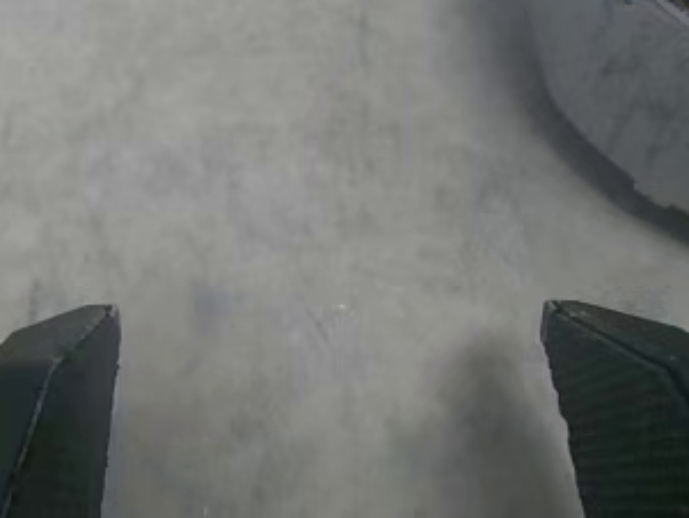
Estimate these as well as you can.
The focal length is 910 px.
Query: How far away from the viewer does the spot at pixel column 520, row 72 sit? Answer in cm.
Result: ~15.2 centimetres
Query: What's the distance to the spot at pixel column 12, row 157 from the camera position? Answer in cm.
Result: ~12.8 centimetres
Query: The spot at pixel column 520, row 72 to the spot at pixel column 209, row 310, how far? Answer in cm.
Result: ~7.0 centimetres
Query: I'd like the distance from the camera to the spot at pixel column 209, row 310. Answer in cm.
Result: ~11.5 centimetres
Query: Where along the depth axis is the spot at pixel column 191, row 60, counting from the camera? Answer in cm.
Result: ~14.6 centimetres
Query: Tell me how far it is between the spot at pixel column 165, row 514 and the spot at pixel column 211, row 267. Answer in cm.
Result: ~3.5 centimetres
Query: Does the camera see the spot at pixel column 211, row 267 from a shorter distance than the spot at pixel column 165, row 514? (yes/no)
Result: no
